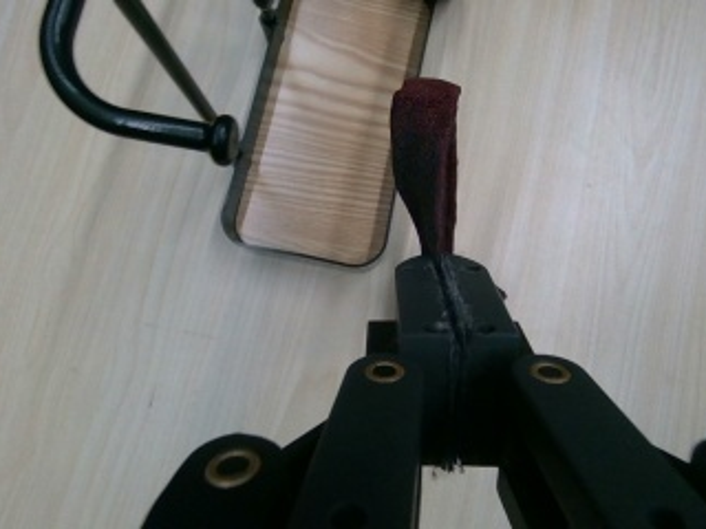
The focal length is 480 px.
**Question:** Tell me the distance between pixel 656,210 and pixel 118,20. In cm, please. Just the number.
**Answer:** 39.1

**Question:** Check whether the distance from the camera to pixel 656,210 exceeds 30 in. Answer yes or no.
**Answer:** no

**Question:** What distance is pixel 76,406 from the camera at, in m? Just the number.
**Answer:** 0.307

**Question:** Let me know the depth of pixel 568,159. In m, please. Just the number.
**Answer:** 0.309

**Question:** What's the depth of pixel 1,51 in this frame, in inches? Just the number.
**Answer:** 13.7

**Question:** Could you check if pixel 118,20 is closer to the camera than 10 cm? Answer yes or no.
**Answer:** no

